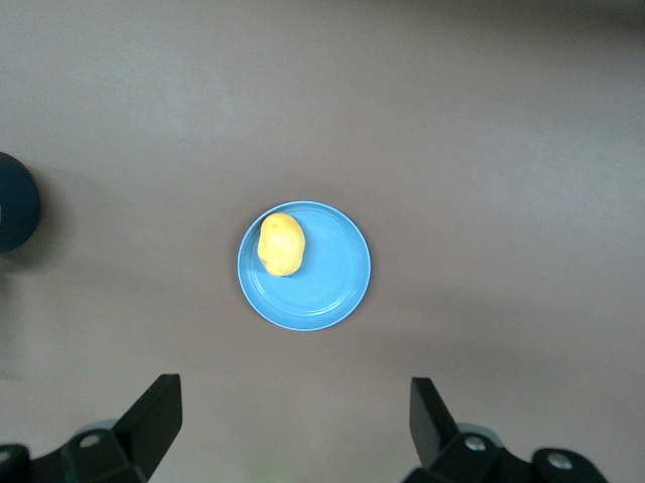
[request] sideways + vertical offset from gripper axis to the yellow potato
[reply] Left 4.8 centimetres, up 1.0 centimetres.
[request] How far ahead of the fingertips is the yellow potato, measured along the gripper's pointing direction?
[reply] 39.2 centimetres.
